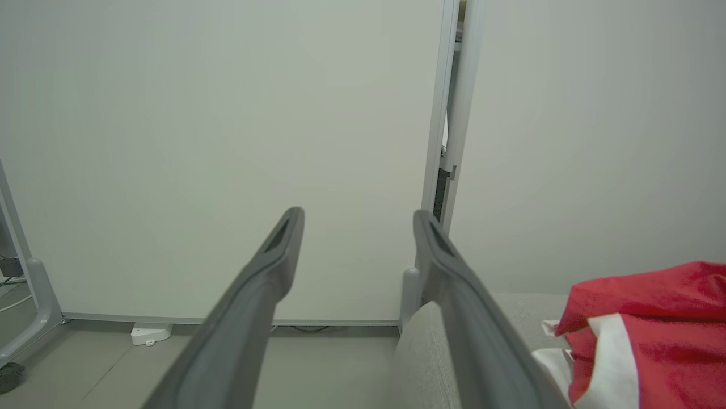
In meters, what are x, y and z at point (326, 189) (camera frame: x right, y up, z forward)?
(-0.075, 0.031, 0.618)

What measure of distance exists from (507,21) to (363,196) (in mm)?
450

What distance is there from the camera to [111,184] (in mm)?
595

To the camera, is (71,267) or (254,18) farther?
(71,267)

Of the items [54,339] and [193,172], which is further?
[54,339]

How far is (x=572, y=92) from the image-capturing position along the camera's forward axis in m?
0.564

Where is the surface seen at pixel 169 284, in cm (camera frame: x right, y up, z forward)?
(-47.7, -20.3, 68.2)

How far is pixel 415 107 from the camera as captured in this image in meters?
0.567

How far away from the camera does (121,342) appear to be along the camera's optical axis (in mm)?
723

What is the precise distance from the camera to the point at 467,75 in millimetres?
550

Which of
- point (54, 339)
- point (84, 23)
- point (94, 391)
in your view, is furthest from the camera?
point (54, 339)

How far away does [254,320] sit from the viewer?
2.63 inches

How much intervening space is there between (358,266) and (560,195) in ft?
1.684

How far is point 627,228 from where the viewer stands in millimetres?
679

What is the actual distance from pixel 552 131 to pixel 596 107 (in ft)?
0.350

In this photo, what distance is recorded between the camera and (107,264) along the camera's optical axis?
0.659 metres

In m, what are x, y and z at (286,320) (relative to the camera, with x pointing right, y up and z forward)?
(-0.196, -0.309, 0.731)

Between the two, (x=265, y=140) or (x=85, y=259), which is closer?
(x=265, y=140)

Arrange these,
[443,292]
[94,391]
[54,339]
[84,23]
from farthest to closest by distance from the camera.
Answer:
[54,339] > [94,391] > [84,23] > [443,292]

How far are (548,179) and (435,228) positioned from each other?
0.675 m

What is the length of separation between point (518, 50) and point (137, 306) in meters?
1.074

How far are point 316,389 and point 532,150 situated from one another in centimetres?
73.3

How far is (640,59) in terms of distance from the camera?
0.543 m
